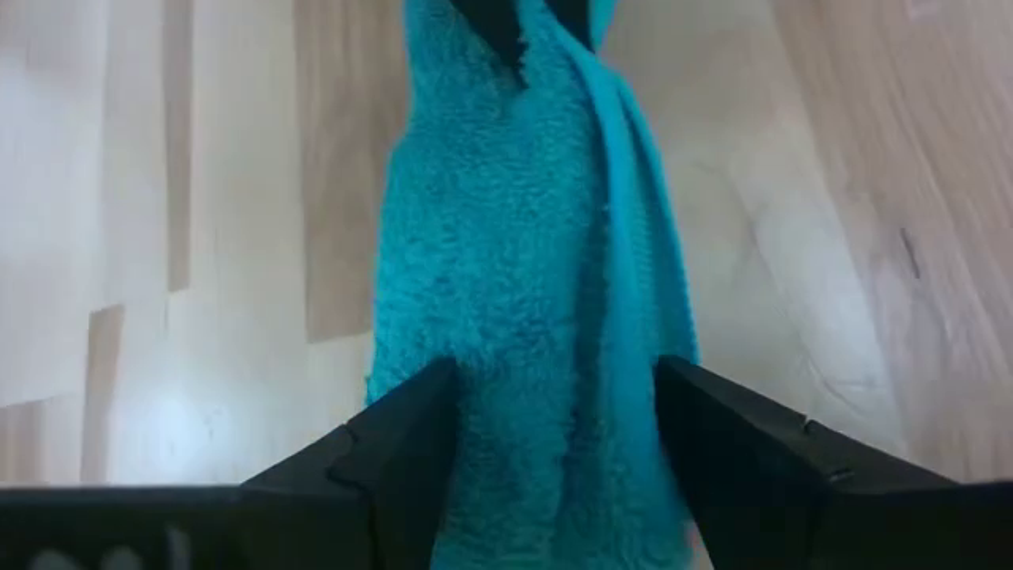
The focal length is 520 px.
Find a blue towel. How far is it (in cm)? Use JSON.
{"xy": [532, 279], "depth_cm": 11.3}
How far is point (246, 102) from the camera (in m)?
0.172
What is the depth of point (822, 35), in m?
0.116
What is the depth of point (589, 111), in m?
0.116
